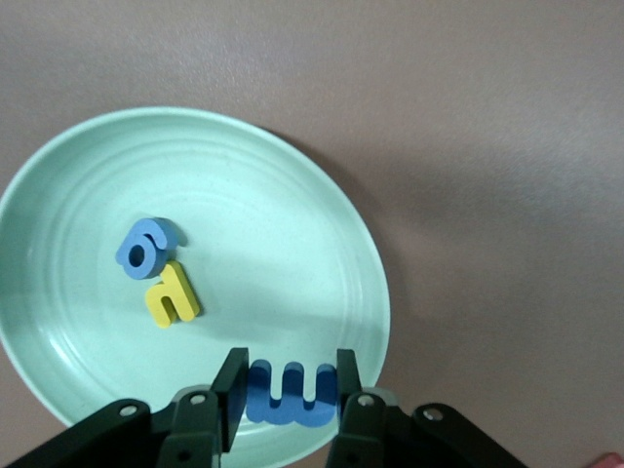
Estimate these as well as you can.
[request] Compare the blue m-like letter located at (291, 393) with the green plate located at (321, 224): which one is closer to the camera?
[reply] The blue m-like letter is nearer.
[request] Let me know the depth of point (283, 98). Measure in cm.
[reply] About 18.0 cm.
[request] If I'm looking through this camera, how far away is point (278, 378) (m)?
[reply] About 0.210 m from the camera.
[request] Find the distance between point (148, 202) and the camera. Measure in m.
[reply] Depth: 0.193 m.
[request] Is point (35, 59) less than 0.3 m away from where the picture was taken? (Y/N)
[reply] Y
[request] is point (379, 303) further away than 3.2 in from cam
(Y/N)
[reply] Y
